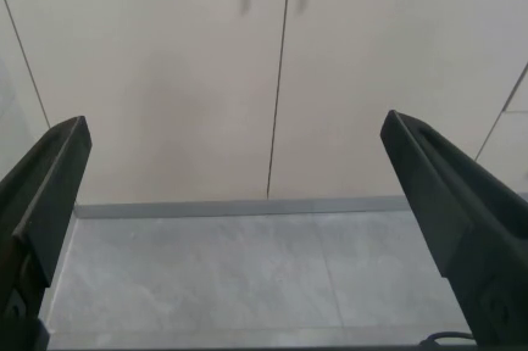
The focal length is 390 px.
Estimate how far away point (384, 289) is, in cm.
75.6
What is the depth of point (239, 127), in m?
0.668
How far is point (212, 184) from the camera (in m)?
0.753
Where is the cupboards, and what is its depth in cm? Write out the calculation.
Pixel: (173, 55)
Edge pixels: (29, 62), (526, 62)
Apparent size = 526 - 29 = 497 px
True size ≈ 75.4 cm
Depth = focal length * true size / apparent size = 390 * 75.4 / 497 = 59.2 cm
